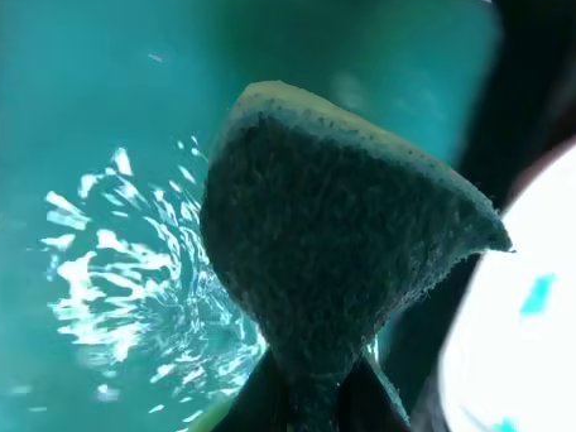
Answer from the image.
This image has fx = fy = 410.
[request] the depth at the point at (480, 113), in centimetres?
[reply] 15.8 cm
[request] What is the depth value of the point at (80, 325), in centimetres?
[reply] 17.1 cm
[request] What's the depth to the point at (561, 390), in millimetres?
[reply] 196 mm
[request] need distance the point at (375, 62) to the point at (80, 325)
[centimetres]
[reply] 15.6 cm
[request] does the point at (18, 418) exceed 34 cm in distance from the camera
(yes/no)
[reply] No
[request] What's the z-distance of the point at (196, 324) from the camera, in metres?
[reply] 0.175 m
